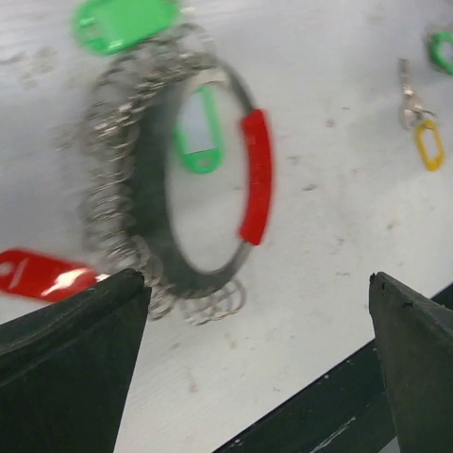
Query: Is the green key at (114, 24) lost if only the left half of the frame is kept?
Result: no
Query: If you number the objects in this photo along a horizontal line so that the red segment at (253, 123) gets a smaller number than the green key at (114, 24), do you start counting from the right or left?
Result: right
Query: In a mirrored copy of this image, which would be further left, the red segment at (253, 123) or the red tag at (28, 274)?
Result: the red segment
